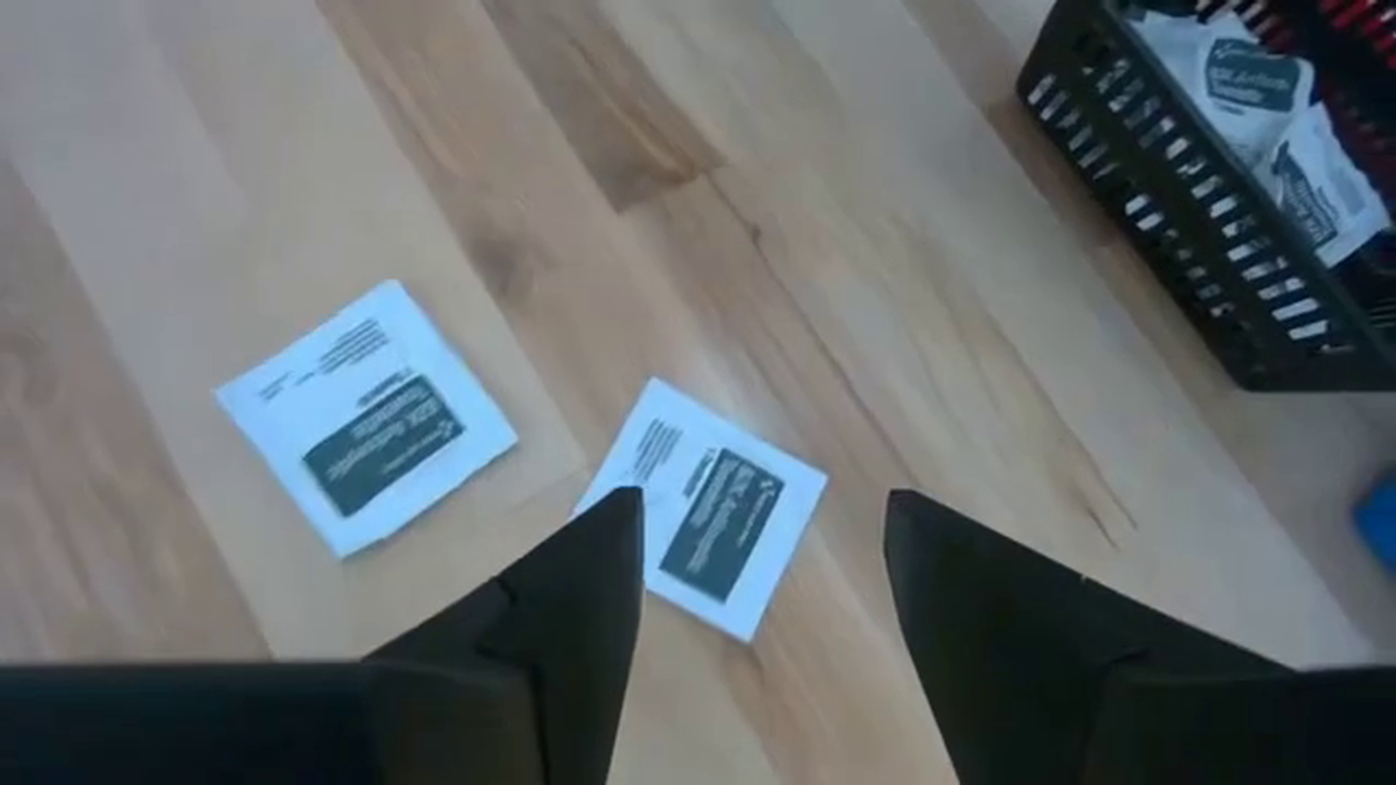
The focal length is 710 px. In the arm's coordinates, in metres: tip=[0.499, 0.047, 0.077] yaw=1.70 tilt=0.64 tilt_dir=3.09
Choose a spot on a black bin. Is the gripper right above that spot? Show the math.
Black bin: pixel (1292, 317)
Spot straight below the gripper: (700, 548)
Gap right in the image ≈ 0.161 m
Gap up in the image ≈ 0.063 m
Image right, in the arm's axes = (cos(yaw), sin(yaw)) = (cos(1.70), sin(1.70)) = (-0.129, 0.992)
Image up, in the arm's axes = (-sin(yaw), cos(yaw)) = (-0.992, -0.129)
Move = gap right × image right + gap up × image up = 0.161 × (-0.129, 0.992) + 0.063 × (-0.992, -0.129) = (-0.083, 0.152) m
Goal = tip + move = (0.499, 0.047) + (-0.083, 0.152) = (0.416, 0.199) m
Length of the move = √((-0.083)² + 0.152²) = 0.173 m
Lined up (within 0.02 m)? 0.173 ≥ 0.02, so no
